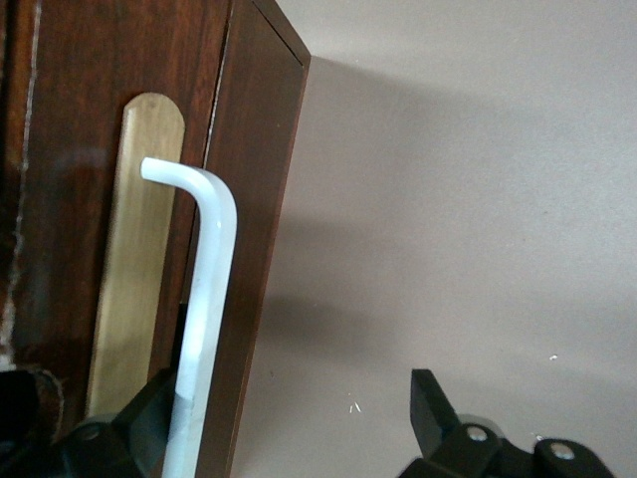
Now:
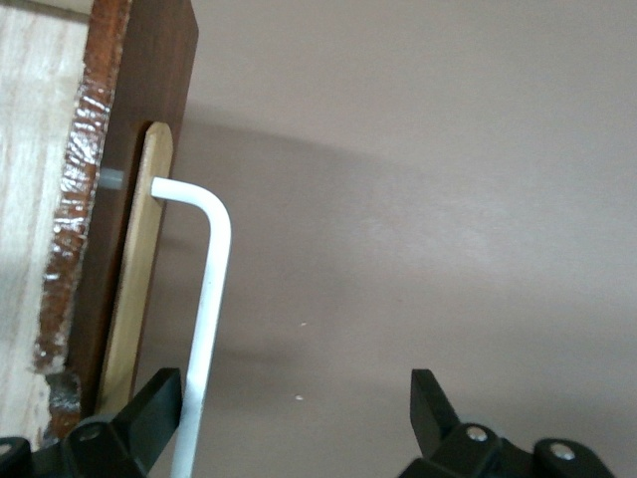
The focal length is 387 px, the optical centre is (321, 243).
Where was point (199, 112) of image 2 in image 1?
[446, 100]
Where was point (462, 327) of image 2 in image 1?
out of view
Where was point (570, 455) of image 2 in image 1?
on the gripper
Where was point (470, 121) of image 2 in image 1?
out of view
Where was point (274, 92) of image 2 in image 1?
[544, 70]
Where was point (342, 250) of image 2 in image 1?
[619, 274]
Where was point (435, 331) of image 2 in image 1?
out of view
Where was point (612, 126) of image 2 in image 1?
out of view
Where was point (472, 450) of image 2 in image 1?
on the gripper
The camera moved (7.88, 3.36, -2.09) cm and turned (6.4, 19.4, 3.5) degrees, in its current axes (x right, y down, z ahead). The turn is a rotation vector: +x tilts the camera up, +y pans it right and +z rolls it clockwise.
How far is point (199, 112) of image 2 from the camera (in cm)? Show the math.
Match in image 1: (446, 100)
Lens distortion: small
With the camera's turn undone = (446, 100) rotated by (-6.4, -19.4, -3.5) degrees = (302, 150)
Shift in x = 302 - 199 = 103 px
Pixels from centre = 302 - 321 = -19 px
Depth = (focal length * move right - pixels from centre * move ahead) / shift = (387 * 7.88 - (-19) * (-2.09)) / 103 = (3049.56 - 39.71) / 103 = 3009.85 / 103 = 29.2 cm
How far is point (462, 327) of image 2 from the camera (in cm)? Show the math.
Match in image 1: out of view, so can't triangulate
Estimated depth: about 30.1 cm
